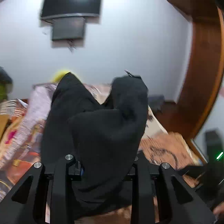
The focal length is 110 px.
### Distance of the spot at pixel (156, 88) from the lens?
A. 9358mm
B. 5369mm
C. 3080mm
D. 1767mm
D.

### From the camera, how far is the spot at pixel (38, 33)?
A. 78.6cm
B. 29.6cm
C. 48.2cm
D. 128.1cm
A.

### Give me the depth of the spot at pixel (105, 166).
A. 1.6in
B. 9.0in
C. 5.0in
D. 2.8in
D.

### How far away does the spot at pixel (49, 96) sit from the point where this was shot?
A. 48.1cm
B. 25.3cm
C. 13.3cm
A.

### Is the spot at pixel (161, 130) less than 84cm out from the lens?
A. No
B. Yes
B.

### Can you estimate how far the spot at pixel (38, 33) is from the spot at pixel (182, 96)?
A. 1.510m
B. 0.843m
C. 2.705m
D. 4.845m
C.

